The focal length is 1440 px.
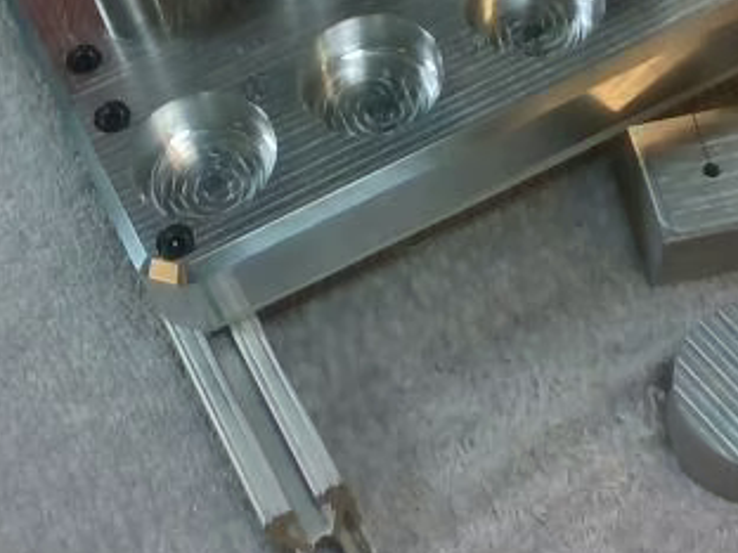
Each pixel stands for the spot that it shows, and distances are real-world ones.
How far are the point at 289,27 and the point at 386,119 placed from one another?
42mm

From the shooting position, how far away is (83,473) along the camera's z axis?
418 millimetres

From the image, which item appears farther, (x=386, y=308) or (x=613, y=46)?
(x=386, y=308)

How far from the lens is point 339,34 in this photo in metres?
0.408

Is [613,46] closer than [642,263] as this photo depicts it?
Yes

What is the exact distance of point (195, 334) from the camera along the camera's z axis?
0.408 m

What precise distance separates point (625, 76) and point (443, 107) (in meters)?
0.053

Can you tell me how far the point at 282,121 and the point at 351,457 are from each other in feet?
0.320

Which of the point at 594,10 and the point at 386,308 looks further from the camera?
the point at 386,308

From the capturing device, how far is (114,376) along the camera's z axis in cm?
43.1

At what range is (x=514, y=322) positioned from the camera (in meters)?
0.427

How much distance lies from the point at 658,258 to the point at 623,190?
0.035 metres

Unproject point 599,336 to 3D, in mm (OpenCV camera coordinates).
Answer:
(67, 18, 421)

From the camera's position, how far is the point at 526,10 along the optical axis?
407 mm

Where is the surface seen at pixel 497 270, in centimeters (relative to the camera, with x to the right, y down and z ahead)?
(3.9, -0.2, 43.4)

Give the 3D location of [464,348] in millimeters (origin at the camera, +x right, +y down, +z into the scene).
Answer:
(28, 21, 424)

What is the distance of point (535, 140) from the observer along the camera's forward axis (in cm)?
40.7

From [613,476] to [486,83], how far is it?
11.5cm

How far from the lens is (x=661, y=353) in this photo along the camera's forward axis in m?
0.417

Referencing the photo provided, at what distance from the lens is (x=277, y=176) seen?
0.390 m

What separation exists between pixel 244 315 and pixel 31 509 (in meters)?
0.082
